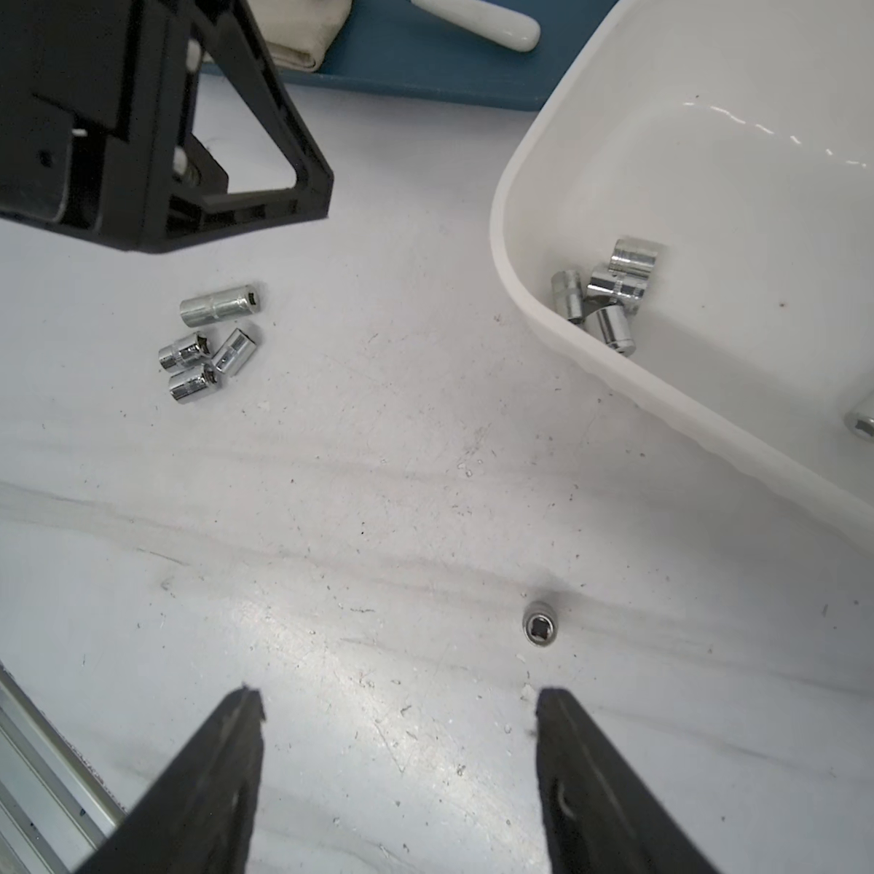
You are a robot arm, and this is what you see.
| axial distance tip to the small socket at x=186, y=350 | 0.232 metres |
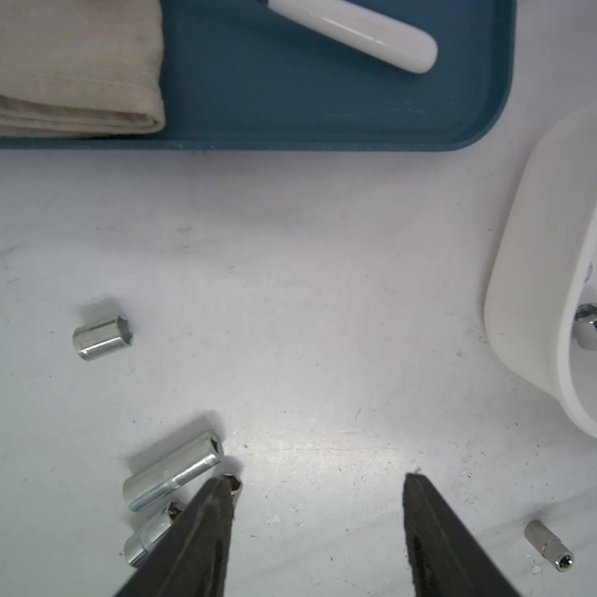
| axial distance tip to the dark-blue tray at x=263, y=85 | 0.119 metres |
